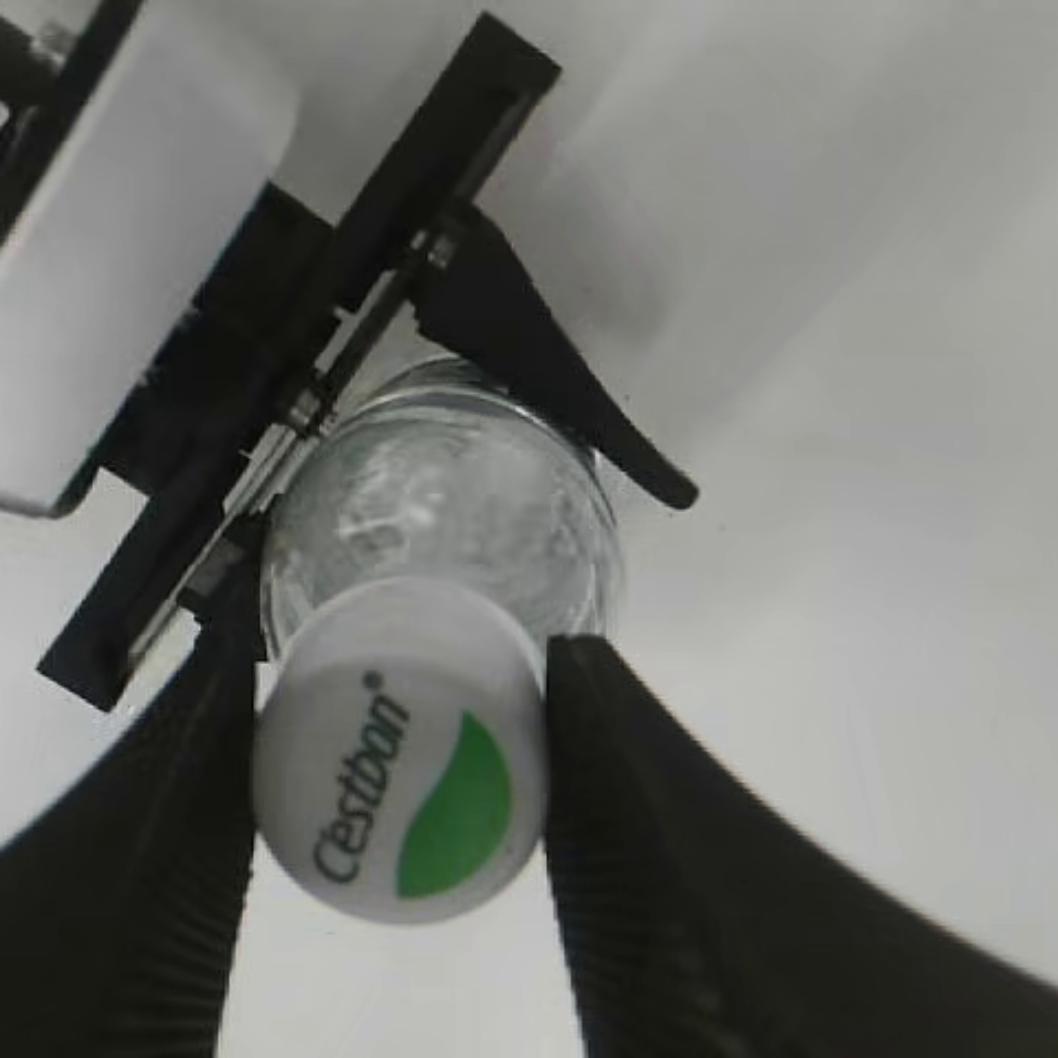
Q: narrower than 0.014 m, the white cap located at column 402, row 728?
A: no
